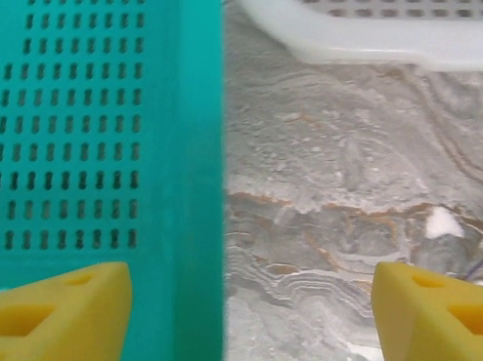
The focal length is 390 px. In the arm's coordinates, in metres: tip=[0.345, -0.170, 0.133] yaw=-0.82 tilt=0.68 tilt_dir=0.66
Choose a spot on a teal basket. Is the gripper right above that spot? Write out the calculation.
Teal basket: at (75, 37)
Going straight down, the gripper lands at: (236, 255)
Gap right in the image ≈ -0.091 m
Gap up in the image ≈ 0.119 m
Image right, in the arm's axes = (cos(yaw), sin(yaw)) = (cos(-0.82), sin(-0.82)) = (0.682, -0.731)
Image up, in the arm's axes = (-sin(yaw), cos(yaw)) = (0.731, 0.682)
Move = gap right × image right + gap up × image up = -0.091 × (0.682, -0.731) + 0.119 × (0.731, 0.682) = (0.025, 0.148) m
New position = tip + move = (0.345, -0.170) + (0.025, 0.148) = (0.370, -0.022) m
Distance to move = √(0.025² + 0.148²) = 0.150 m
Lined up (within 0.02 m)? 0.150 ≥ 0.02, so no
